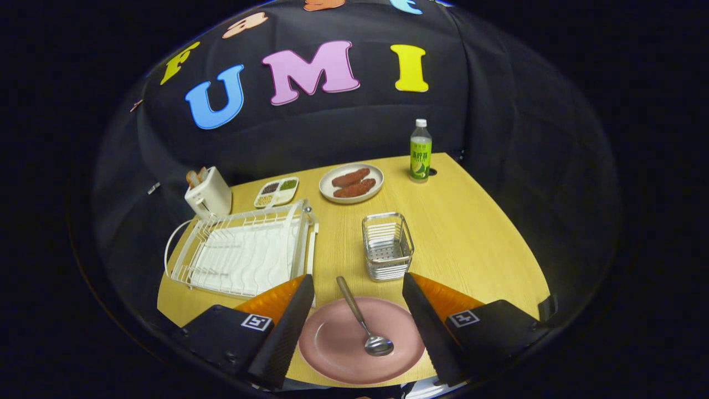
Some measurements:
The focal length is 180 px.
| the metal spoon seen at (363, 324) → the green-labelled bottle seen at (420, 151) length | 468 millimeters. |
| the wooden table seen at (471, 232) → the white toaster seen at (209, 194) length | 747 millimeters. |
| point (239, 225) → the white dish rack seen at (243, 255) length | 137 millimeters. |
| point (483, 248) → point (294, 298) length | 380 millimeters. |
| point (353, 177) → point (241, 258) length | 420 millimeters. |
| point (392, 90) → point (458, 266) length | 717 millimeters. |
